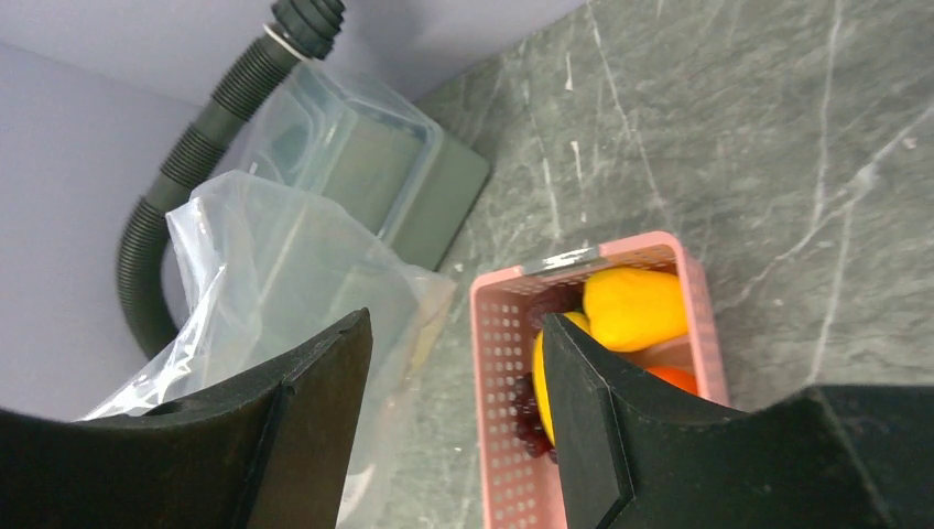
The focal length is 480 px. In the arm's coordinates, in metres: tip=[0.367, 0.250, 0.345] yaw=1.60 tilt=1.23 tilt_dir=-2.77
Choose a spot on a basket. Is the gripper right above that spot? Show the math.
Basket: at (523, 504)
Going straight down, the gripper lands at: (754, 349)
Gap right in the image ≈ -0.206 m
Gap up in the image ≈ -0.143 m
Image right, in the arm's axes = (cos(yaw), sin(yaw)) = (cos(1.60), sin(1.60)) = (-0.029, 1.000)
Image up, in the arm's axes = (-sin(yaw), cos(yaw)) = (-1.000, -0.029)
Move = gap right * image right + gap up * image up = -0.206 * (-0.029, 1.000) + (-0.143) * (-1.000, -0.029) = (0.149, -0.202) m
Target = tip + move = (0.367, 0.250) + (0.149, -0.202) = (0.516, 0.048) m
Distance to move = sqrt(0.149^2 + (-0.202)^2) = 0.251 m
Lined up (within 0.02 m)? 0.251 >= 0.02, so no
